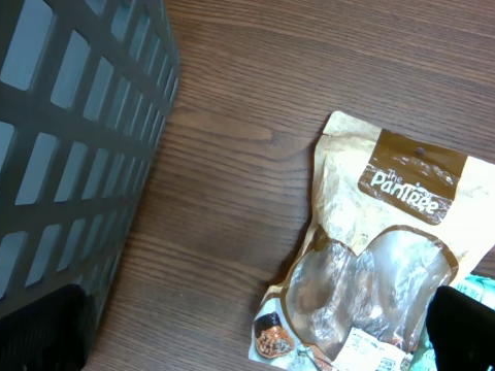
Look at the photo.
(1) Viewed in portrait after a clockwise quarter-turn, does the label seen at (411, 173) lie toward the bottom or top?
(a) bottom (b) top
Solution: a
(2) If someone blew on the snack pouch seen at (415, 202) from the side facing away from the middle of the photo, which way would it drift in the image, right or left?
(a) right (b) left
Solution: b
